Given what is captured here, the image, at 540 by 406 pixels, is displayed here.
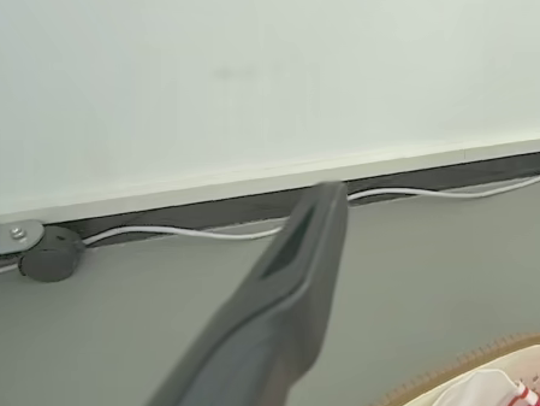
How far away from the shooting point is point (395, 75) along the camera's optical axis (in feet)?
1.928

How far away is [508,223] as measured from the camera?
2.070ft

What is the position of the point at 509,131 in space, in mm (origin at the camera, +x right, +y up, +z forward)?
(277, 82, 647)

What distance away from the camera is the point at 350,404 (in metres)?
0.513

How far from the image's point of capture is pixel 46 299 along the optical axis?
2.120ft

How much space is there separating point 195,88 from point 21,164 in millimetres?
176

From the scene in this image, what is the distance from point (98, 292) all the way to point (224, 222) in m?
0.137

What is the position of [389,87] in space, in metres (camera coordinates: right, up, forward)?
(0.120, 0.119, 0.597)

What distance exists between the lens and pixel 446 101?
24.13 inches

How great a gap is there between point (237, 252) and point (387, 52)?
0.857ft

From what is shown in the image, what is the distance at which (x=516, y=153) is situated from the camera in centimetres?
65.3

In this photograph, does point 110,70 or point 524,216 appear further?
point 524,216

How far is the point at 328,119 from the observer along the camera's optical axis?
0.618 meters

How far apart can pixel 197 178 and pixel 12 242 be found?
0.175 metres

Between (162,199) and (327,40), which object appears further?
(162,199)

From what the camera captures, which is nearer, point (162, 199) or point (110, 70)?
point (110, 70)

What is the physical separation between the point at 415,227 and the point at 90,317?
1.089ft

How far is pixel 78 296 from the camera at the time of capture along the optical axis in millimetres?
643

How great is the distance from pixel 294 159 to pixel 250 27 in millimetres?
158

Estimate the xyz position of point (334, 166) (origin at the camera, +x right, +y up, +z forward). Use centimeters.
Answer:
(7.1, 3.9, 65.0)

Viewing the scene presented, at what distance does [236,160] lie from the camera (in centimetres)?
64.4
